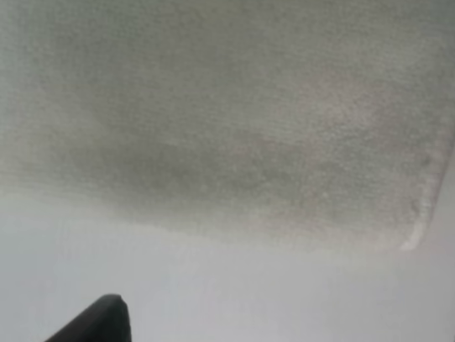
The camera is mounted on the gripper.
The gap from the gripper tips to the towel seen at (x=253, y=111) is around 2.2 in.
